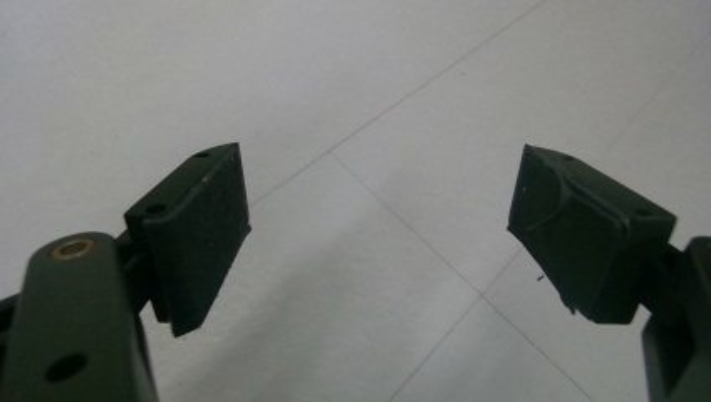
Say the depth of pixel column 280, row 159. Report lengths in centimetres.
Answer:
17.1 centimetres.
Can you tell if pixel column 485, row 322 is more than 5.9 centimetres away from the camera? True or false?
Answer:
True.
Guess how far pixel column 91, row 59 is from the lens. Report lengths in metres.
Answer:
0.191 metres.
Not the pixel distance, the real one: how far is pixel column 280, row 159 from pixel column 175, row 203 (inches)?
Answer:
3.9 inches.
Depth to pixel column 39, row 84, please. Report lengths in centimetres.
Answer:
18.0 centimetres.
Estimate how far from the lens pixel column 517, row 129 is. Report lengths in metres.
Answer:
0.190 metres.
